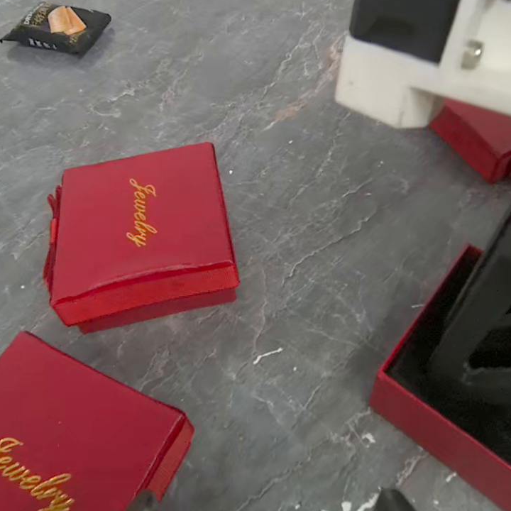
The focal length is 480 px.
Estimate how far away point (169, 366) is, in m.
0.233
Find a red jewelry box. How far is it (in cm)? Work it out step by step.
Location: (139, 255)
Edges: (48, 256), (227, 221)
Size in the image = sqrt((227 - 48)**2 + (256 - 221)**2) = 182 px
True size ~ 8.7 cm
Distance from the camera = focal length * true size / size in the image = 480 * 8.7 / 182 = 22.9 cm
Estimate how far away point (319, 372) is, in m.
0.227
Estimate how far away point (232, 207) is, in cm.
29.1
